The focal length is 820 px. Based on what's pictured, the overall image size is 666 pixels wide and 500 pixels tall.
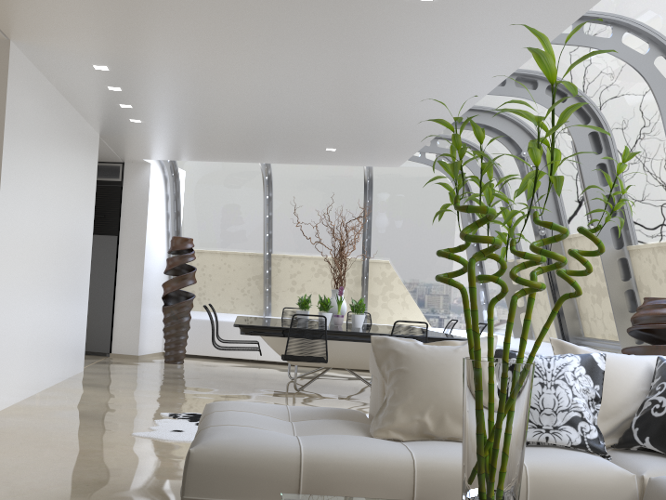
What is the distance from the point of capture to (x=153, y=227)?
12319 mm

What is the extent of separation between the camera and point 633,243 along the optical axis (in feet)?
25.2

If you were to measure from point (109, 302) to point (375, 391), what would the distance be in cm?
841

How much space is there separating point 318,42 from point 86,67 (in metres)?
2.20

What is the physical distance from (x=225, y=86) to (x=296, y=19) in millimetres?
1994

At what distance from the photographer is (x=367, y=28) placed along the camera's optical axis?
18.4 feet

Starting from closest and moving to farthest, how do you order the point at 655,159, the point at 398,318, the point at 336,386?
the point at 655,159
the point at 336,386
the point at 398,318

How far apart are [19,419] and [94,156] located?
439 centimetres

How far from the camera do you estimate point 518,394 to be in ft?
7.55

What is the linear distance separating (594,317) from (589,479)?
5.66m

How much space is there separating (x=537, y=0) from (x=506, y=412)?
3.36 metres

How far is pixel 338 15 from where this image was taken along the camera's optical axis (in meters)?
5.37

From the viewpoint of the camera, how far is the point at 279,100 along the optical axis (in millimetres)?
7777

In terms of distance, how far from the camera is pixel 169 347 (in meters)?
11.6

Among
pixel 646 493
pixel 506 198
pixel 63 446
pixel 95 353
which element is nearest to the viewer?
pixel 506 198

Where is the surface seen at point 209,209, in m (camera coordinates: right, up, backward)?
(-1.96, 0.64, -13.03)

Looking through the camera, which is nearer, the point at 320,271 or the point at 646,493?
the point at 646,493

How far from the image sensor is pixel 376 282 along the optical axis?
42.0 ft

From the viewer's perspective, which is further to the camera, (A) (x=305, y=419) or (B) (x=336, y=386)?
(B) (x=336, y=386)

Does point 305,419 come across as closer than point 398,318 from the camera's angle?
Yes

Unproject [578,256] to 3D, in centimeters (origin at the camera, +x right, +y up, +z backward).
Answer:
(66, -2, -228)

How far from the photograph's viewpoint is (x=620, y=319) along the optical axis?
7687mm

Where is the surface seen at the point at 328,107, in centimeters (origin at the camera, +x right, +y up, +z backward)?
(-5, 136, -794)
